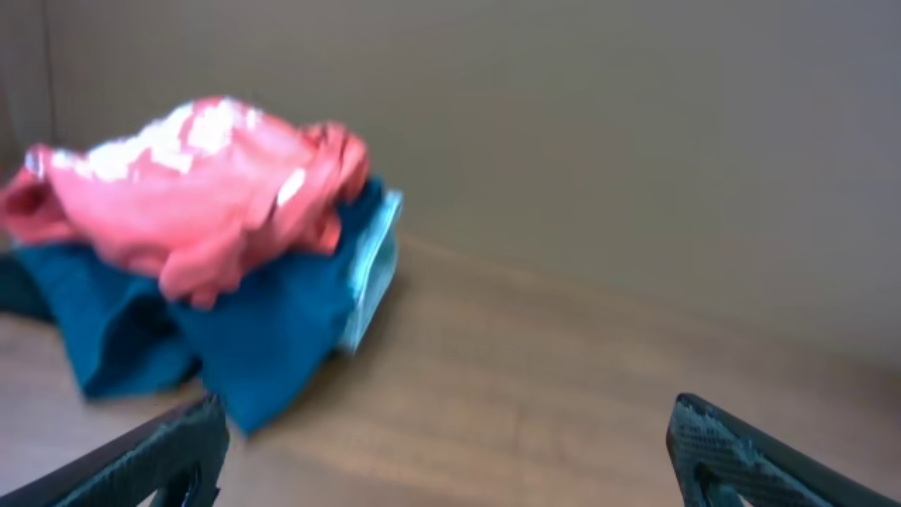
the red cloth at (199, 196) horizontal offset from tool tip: Left 16cm.
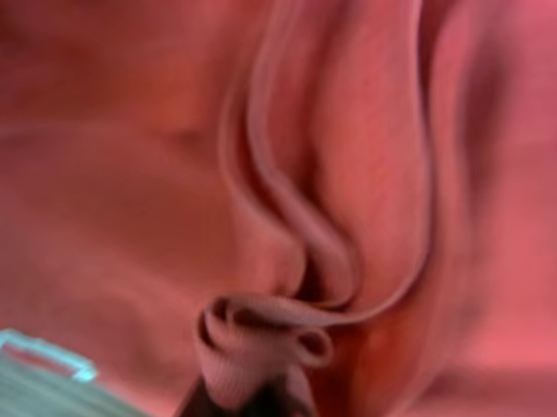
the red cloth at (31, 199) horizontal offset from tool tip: Left 6cm.
